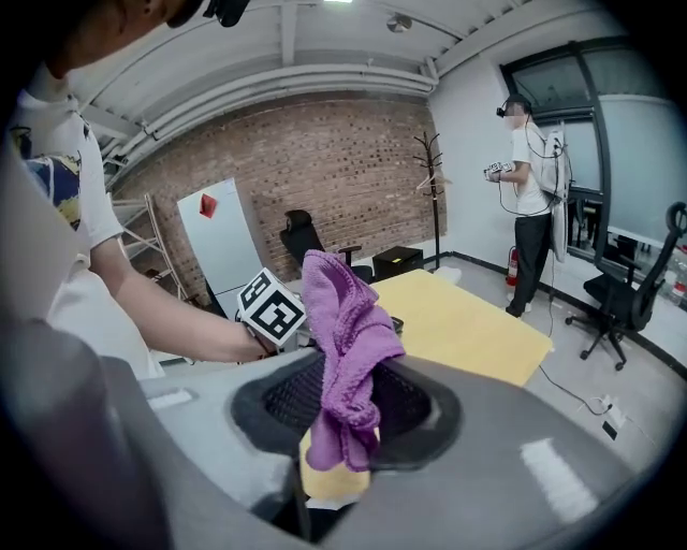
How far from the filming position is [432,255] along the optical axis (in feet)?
8.051

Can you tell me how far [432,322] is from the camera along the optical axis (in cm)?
43.3

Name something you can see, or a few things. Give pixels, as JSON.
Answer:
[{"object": "cloth", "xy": [346, 356]}]

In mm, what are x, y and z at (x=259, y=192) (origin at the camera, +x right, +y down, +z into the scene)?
(-983, -905, 1561)

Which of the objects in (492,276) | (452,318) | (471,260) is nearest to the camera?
(452,318)

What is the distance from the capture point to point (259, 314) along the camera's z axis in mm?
188

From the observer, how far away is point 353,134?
5.218 ft

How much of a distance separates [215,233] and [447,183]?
9.758 feet

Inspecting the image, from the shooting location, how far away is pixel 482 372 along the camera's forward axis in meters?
0.253

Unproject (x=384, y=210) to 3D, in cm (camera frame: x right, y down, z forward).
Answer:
(49.4, -84.4, 202.0)

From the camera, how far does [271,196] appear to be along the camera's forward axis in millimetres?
1611

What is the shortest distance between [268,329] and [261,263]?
1249mm

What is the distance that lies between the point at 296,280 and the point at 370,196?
4.713 feet

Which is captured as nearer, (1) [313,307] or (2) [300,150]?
(1) [313,307]

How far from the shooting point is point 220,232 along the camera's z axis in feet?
3.493

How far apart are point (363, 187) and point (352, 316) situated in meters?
2.074

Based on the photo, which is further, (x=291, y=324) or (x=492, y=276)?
(x=492, y=276)

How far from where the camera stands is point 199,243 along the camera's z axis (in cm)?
102.6
